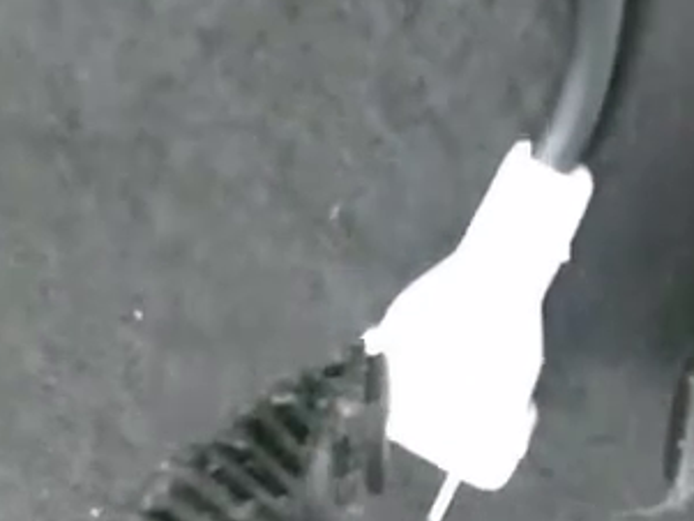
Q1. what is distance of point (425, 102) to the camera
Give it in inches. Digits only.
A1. 4.3

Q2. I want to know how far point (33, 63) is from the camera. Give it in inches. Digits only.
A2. 4.5

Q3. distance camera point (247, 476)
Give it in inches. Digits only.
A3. 4.1

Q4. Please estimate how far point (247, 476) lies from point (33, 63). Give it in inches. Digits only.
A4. 1.9

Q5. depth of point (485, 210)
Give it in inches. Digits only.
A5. 4.6

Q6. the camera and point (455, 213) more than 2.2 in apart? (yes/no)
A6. yes

